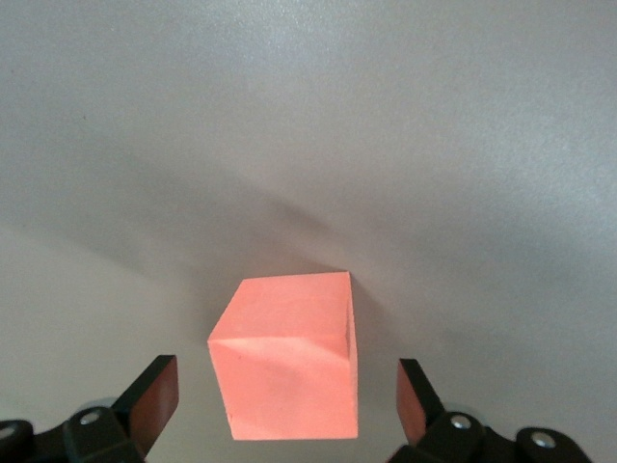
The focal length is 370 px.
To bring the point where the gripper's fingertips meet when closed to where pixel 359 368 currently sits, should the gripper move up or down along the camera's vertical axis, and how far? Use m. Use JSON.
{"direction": "down", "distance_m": 0.020}

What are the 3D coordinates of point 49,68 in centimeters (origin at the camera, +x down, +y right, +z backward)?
(-8.4, -13.3, -18.8)

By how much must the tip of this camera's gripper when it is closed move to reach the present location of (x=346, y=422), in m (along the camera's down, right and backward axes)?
(0.024, 0.027, -0.008)

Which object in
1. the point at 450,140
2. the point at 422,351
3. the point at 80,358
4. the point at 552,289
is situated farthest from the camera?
the point at 80,358

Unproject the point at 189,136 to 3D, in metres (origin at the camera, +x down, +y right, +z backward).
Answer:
(-0.051, -0.063, -0.192)

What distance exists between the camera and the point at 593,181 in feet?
0.581

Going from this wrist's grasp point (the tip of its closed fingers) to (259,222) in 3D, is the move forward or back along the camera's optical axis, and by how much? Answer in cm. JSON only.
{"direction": "forward", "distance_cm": 4.0}

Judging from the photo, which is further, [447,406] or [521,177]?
[447,406]

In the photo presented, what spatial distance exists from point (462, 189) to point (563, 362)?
0.398ft

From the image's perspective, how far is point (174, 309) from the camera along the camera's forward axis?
0.231 metres

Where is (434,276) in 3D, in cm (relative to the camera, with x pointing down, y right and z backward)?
(2.2, 6.7, -20.4)

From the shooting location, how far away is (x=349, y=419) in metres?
0.171

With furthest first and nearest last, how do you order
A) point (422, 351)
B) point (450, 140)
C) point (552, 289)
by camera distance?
point (422, 351), point (552, 289), point (450, 140)

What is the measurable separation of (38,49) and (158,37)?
0.064 m

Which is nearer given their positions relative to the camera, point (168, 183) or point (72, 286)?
point (168, 183)

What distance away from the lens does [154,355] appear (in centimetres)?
24.6

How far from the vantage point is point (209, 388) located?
0.821 feet

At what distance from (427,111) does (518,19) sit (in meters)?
0.051

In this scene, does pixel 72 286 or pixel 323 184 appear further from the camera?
pixel 72 286

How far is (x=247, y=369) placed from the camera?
0.168 m

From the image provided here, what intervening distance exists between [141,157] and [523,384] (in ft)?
0.836

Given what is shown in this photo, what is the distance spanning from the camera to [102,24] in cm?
17.8

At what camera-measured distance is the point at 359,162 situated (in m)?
0.187

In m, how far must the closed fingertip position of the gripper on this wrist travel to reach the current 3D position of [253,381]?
0.017

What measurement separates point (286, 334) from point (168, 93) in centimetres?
13.1

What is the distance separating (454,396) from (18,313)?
28.8 cm

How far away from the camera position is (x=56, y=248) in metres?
0.225
